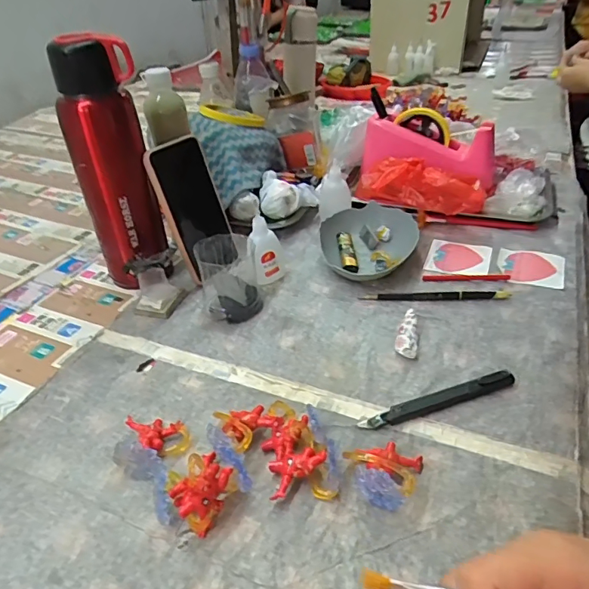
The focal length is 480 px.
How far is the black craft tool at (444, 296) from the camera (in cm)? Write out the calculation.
Opposite edges: (364, 296), (510, 296)
Physical size parallel to the image plane ≈ 16.3 cm
Size in the image = 510 − 364 = 146 px
Depth = focal length × physical size ÷ size in the image = 480 × 16.3 ÷ 146 = 53.6 cm
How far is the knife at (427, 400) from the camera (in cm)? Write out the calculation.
Opposite edges: (358, 427), (514, 376)
Physical size parallel to the image plane ≈ 14.0 cm
Size in the image = √((514 − 358)² + (427 − 376)²) = 164 px
Depth = focal length × physical size ÷ size in the image = 480 × 14.0 ÷ 164 = 41.0 cm
